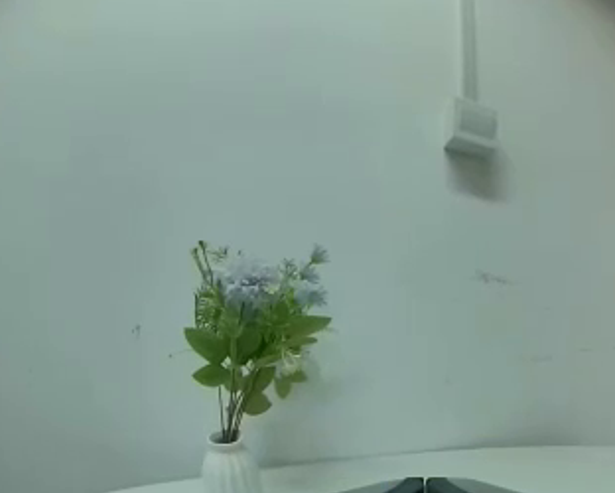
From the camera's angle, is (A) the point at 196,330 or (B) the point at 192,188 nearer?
(A) the point at 196,330

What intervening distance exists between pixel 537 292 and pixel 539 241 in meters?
0.100

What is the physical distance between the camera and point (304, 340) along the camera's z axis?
1.007ft

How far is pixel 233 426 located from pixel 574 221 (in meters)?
0.683

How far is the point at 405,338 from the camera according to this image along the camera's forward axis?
1.402 ft

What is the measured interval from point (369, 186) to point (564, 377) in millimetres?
526

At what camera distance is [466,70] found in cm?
51.1

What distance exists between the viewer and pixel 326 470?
36.4cm

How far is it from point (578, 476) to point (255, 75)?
2.693 feet

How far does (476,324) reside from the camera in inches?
16.79

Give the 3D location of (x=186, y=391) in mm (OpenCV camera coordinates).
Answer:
(-193, 201, 425)

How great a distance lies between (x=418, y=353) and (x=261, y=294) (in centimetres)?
28.5

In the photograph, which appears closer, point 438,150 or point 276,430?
point 276,430

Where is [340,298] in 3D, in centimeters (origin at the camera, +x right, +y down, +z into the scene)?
(4.6, 7.6, 44.3)

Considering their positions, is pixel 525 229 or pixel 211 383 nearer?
pixel 211 383

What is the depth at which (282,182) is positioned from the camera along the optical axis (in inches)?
18.85

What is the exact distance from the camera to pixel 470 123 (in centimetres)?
44.9

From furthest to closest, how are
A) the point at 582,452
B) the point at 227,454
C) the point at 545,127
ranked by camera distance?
the point at 545,127 > the point at 582,452 > the point at 227,454

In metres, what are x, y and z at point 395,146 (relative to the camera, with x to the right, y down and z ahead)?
(0.134, -0.168, 0.487)

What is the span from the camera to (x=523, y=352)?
41.1 centimetres

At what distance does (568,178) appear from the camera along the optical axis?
47.5 cm

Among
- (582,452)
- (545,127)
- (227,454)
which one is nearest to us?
(227,454)

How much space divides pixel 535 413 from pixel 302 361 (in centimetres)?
45.2
